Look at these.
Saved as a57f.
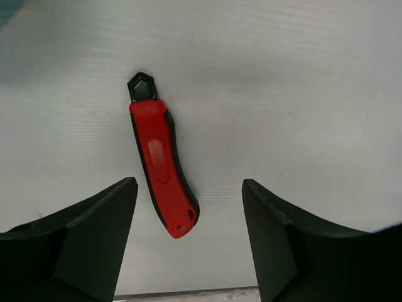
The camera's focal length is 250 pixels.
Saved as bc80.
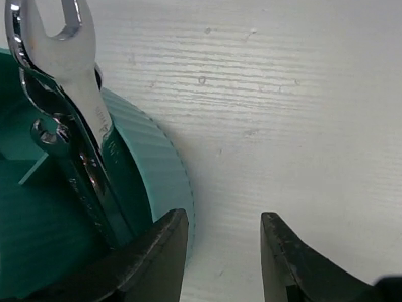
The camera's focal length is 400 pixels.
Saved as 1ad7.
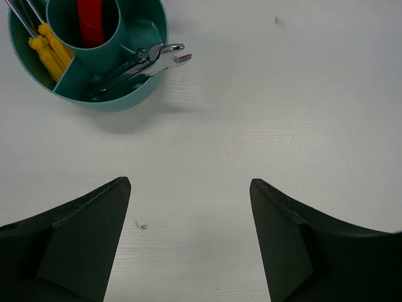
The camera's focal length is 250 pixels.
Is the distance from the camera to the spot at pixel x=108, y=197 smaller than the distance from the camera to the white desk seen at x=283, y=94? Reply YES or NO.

YES

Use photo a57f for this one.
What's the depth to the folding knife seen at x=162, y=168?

Around 20.1cm

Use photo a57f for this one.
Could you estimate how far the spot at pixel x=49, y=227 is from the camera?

Around 7.4cm

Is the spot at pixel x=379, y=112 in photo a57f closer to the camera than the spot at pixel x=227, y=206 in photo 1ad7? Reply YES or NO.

YES

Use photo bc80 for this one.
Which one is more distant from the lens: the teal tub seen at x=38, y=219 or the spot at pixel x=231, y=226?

The spot at pixel x=231, y=226

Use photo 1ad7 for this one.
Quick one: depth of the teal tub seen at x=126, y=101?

Around 25.0cm

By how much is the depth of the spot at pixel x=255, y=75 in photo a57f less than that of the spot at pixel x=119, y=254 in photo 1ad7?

14.4cm

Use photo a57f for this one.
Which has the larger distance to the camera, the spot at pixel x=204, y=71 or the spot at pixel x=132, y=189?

The spot at pixel x=204, y=71

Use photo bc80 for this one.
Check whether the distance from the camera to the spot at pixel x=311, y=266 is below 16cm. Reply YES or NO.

YES

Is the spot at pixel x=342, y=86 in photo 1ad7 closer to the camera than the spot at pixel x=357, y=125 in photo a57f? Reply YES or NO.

NO

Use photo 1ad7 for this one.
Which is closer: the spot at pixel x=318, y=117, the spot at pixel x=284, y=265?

The spot at pixel x=284, y=265

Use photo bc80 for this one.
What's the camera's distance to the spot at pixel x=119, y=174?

Around 15.7cm

